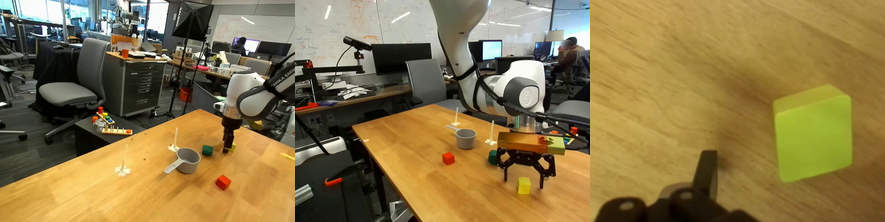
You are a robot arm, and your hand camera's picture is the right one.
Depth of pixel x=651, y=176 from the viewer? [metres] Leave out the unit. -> 0.172
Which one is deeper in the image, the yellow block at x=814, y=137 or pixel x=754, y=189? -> pixel x=754, y=189
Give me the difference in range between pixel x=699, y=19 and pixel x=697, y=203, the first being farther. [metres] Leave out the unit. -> 0.046
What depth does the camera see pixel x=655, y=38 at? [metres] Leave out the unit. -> 0.159
